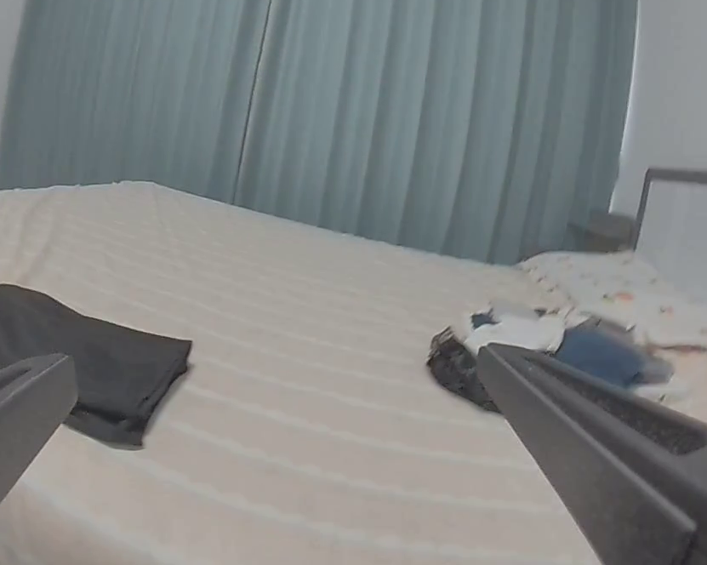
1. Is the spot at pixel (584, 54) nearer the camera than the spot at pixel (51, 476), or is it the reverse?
The spot at pixel (51, 476)
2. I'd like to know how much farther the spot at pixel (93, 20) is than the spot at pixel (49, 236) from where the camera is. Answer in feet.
3.3 feet
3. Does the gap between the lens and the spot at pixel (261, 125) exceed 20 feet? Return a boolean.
False
